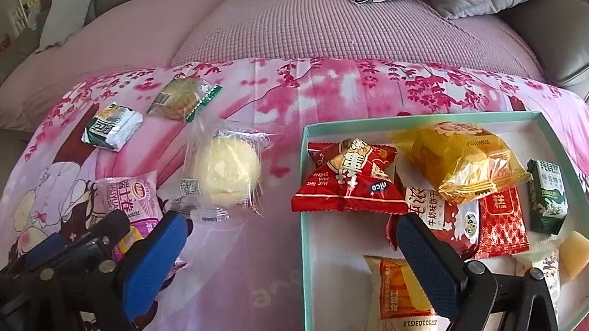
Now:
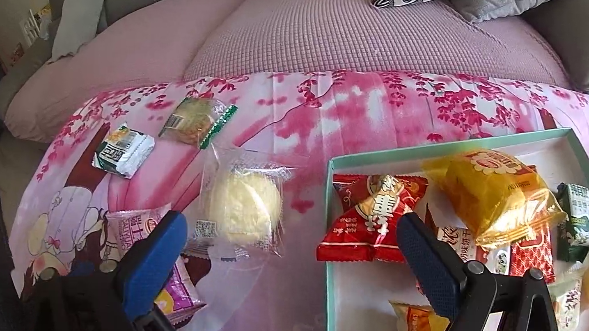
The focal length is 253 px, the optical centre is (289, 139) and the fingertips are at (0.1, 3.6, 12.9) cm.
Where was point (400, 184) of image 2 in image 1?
[369, 148]
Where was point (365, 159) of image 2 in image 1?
[337, 128]
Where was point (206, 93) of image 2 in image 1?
[193, 75]
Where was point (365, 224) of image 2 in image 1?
[336, 178]
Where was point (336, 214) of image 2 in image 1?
[310, 172]
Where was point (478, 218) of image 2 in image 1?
[443, 176]
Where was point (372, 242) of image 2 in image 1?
[343, 194]
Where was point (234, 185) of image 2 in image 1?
[217, 145]
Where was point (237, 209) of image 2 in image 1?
[219, 167]
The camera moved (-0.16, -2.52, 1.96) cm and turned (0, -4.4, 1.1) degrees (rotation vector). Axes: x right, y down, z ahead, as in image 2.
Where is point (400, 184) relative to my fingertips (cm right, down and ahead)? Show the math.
Match in image 1: (369, 148)
Lens distortion: too large to triangulate
Estimated depth: about 15.6 cm
Right of the camera: about 7.5 cm
Down from the camera: about 3.1 cm
Offset = (right, down, depth) - fingertips = (7.5, 3.1, 15.6) - (0.1, 3.6, 12.9) = (7.4, -0.5, 2.7) cm
Is that point where the fingertips would close? no
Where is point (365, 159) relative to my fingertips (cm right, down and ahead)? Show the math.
Match in image 1: (337, 128)
Lens distortion: small
Corrected for the turn = (337, 128) rotated by (0, 4.4, -1.1) degrees = (357, 127)
Disparity in y = 127 - 159 = -32 px
Pixels from centre = 127 - 139 = -12 px
Depth = (focal length * move down - pixels from centre * move ahead) / disparity = (253 * (-2.52) - (-12) * 1.96) / (-32) = (-637.56 - (-23.52)) / (-32) = -614.04 / (-32) = 19.2 cm
Right of the camera: about 6.0 cm
Down from the camera: about 1.6 cm
Offset = (right, down, depth) - fingertips = (6.0, 1.6, 19.2) - (0.1, 3.6, 12.9) = (5.9, -2.0, 6.3) cm
Is that point where the fingertips would close? no
